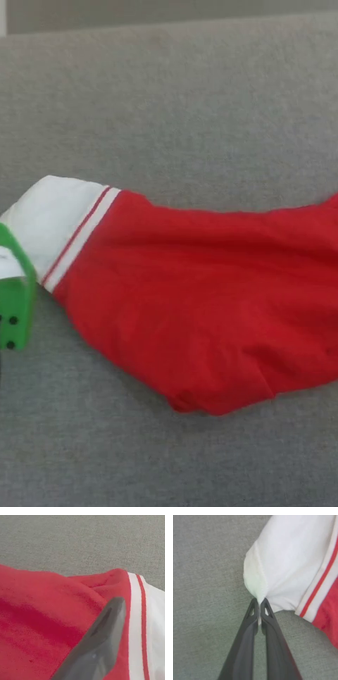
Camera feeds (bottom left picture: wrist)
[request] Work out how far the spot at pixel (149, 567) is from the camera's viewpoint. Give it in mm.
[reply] 258 mm
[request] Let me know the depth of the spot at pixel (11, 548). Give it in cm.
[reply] 31.2 cm
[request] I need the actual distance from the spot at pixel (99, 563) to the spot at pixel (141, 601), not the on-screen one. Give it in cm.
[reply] 10.4 cm
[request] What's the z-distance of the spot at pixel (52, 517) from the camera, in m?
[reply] 0.360 m
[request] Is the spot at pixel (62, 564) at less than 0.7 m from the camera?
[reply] Yes
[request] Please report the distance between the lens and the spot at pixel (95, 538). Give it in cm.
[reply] 31.0 cm
